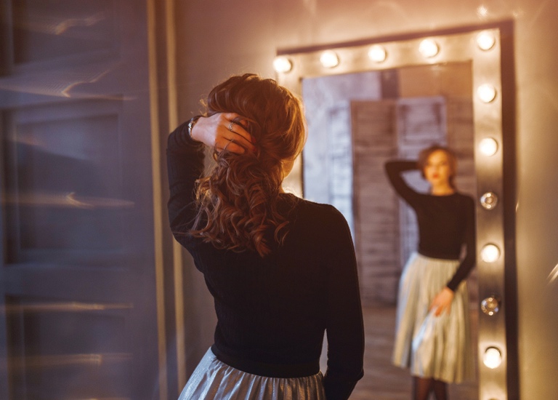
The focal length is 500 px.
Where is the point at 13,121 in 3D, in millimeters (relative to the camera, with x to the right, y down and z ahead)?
(-870, -258, 1633)

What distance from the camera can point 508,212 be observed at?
121cm

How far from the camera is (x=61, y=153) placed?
160 cm

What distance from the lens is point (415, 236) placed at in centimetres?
132

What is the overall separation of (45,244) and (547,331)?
4.89ft

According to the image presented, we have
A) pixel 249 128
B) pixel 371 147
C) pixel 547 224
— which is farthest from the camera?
pixel 371 147

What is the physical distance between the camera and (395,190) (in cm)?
136

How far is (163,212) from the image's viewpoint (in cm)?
150

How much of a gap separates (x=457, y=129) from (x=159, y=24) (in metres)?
0.90

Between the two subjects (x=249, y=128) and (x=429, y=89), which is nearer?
(x=249, y=128)

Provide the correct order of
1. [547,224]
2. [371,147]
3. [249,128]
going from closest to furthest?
[249,128]
[547,224]
[371,147]

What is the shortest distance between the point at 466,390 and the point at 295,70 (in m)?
0.94

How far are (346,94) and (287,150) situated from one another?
570 mm

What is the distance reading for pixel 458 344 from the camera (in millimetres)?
1247

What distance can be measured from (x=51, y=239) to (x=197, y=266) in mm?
921

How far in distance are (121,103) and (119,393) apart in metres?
0.90

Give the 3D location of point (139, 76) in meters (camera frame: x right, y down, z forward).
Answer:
(-0.41, -0.36, 1.45)

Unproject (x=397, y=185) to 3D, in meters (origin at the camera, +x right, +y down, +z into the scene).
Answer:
(0.32, -0.04, 1.36)

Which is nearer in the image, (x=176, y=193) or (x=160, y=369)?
(x=176, y=193)

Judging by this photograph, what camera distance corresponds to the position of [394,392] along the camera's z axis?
1308mm

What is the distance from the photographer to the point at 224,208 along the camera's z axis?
0.83m

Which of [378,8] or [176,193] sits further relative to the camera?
[378,8]

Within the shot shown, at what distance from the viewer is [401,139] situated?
140 cm
